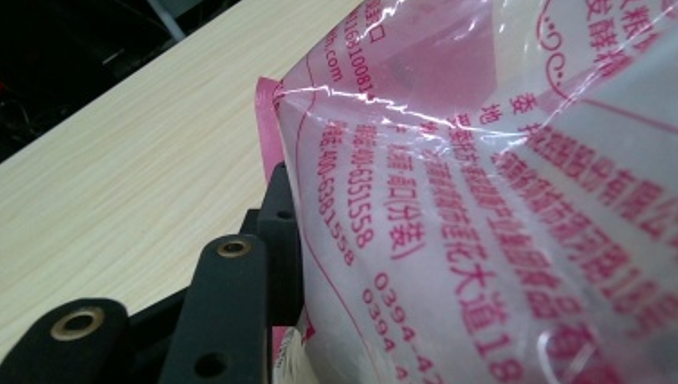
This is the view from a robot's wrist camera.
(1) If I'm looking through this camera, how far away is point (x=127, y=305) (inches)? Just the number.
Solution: 9.3
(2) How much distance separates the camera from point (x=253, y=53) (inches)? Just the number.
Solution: 14.3
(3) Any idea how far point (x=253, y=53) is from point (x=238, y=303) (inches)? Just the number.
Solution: 13.4
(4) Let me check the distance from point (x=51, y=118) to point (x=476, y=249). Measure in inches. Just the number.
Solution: 77.0
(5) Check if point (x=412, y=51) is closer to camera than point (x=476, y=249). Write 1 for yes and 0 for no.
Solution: 0
